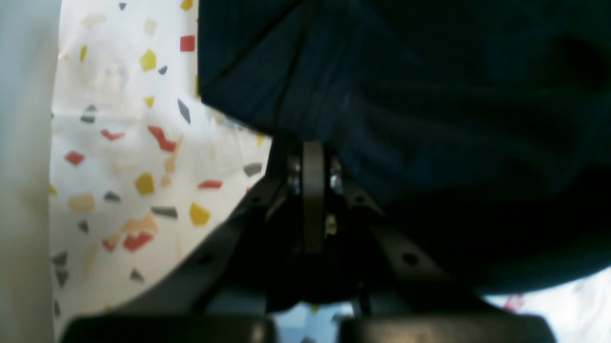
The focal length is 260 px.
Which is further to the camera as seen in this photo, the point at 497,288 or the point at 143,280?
the point at 143,280

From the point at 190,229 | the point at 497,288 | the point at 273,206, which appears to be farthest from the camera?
the point at 190,229

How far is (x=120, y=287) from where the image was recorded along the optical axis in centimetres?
14.8

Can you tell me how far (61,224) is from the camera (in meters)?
0.147

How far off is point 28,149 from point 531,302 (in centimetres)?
29.1

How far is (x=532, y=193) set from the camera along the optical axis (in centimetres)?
11.6

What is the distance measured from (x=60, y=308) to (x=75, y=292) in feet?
0.042

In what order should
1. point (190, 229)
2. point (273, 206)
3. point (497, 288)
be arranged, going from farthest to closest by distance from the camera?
1. point (190, 229)
2. point (497, 288)
3. point (273, 206)

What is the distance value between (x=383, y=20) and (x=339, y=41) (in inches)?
0.99

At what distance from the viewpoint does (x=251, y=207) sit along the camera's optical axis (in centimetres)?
8.2

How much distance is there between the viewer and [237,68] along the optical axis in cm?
14.2

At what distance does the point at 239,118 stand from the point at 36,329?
0.610 ft

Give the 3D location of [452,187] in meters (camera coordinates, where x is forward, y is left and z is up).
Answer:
(0.121, -0.066, -0.006)

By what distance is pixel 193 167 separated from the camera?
0.147 metres

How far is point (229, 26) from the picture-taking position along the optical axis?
144 mm

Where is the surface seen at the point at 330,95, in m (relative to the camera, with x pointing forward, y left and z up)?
(0.131, -0.010, 0.040)

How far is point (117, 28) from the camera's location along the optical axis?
0.494ft

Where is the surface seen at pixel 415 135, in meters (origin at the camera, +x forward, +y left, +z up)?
(0.124, -0.050, 0.019)

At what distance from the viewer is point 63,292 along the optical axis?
0.478 feet

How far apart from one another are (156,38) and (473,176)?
0.186 m

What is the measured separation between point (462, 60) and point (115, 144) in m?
0.193

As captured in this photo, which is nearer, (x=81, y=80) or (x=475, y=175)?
(x=475, y=175)

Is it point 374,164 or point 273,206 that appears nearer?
point 273,206
